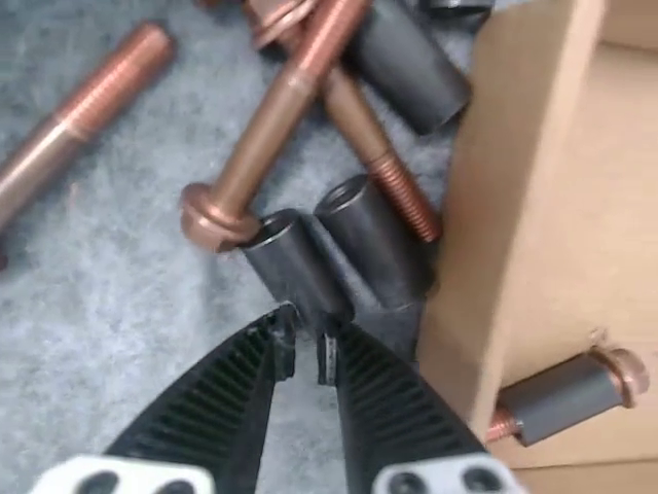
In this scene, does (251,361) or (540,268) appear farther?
(540,268)

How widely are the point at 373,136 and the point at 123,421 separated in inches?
4.19

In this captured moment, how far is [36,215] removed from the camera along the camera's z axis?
0.114 meters

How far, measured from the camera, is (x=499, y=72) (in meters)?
0.104

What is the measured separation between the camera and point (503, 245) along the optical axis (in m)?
0.095

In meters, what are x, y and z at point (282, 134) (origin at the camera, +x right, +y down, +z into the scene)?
(-0.013, -0.026, 0.107)

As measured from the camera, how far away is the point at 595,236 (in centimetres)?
14.8

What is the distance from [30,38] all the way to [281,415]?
118mm

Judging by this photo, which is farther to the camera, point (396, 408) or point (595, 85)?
point (595, 85)

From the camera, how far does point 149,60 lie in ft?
0.342

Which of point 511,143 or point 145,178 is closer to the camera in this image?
point 511,143

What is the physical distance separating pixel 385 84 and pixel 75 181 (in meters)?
0.079

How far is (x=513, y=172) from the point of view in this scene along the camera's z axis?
0.094m

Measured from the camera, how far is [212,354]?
10.4 centimetres

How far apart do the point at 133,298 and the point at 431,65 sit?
9.6 centimetres

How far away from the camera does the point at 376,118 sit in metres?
0.116

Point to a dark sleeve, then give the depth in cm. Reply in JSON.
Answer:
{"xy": [293, 262], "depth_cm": 11.9}

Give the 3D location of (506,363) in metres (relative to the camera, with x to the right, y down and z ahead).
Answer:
(0.056, 0.039, 0.156)
